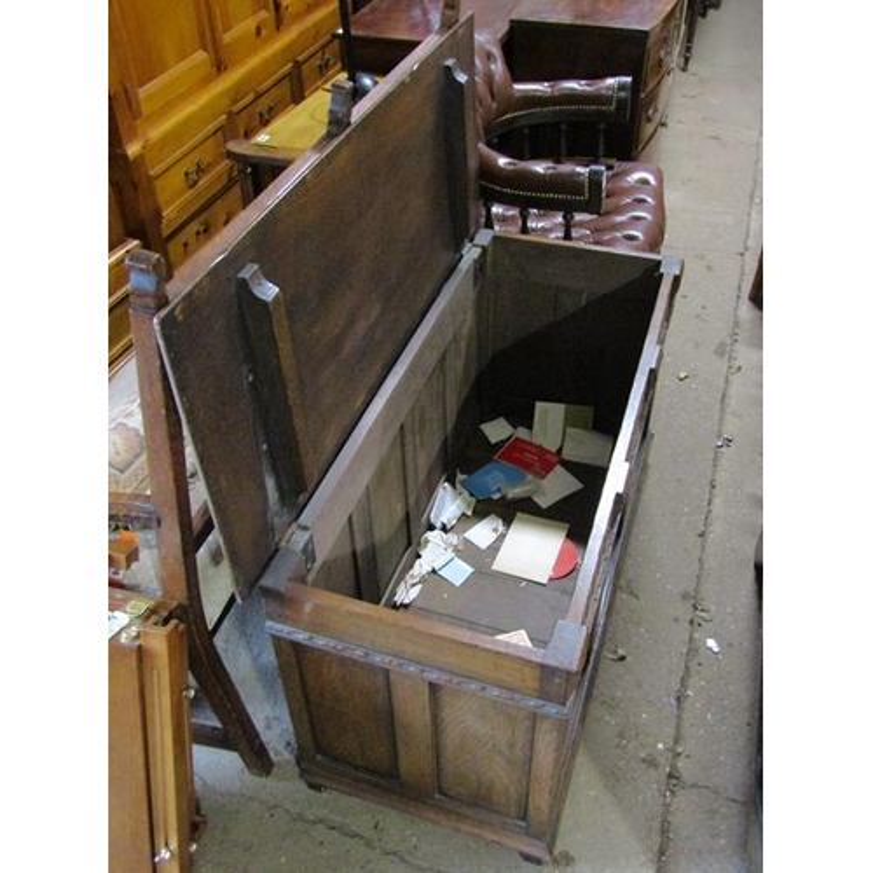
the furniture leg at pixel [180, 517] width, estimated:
0.05 m
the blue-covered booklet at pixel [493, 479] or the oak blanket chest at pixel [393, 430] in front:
the oak blanket chest
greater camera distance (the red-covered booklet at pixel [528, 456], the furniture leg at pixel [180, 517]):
the red-covered booklet
